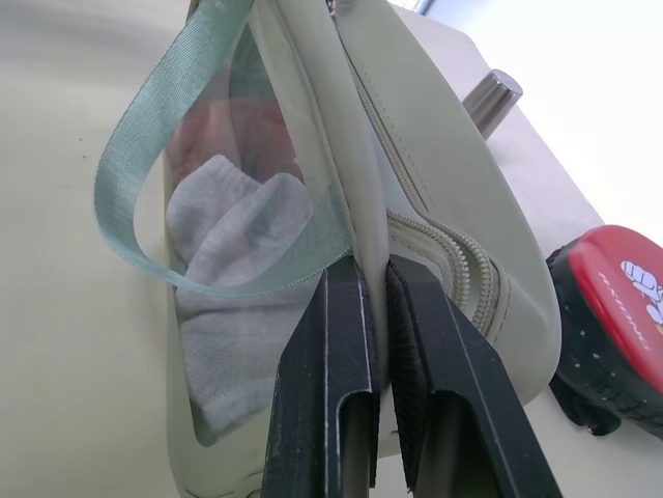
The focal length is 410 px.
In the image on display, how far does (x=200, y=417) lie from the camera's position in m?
0.164

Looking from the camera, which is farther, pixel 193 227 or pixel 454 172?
pixel 193 227

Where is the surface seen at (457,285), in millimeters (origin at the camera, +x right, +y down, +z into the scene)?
(31, 9, 97)

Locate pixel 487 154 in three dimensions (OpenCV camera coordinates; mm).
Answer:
(54, -31, 136)

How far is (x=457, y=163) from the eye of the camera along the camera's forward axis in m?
0.132

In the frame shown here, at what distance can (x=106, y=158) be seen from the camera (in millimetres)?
163

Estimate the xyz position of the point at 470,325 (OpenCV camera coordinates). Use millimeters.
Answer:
(24, 13, 68)

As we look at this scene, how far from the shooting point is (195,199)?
0.706 ft

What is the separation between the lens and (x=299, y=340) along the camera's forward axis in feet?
0.218

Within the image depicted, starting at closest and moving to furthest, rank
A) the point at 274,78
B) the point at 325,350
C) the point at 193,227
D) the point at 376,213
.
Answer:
1. the point at 325,350
2. the point at 376,213
3. the point at 274,78
4. the point at 193,227

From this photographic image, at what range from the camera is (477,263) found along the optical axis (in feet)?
0.333

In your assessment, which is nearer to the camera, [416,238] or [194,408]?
[416,238]

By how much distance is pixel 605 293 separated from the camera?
0.310 meters

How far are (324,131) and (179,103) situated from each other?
0.110 meters

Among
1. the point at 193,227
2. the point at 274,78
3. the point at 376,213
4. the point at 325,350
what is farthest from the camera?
the point at 193,227

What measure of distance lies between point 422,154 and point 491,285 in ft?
0.171

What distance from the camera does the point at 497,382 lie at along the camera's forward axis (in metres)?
0.061

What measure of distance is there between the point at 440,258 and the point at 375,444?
0.163 feet

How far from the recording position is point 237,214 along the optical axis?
0.674ft

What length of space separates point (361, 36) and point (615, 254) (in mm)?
335

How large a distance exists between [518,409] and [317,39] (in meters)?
0.097

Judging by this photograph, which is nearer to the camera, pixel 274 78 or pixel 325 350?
pixel 325 350

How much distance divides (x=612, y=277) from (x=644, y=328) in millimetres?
45
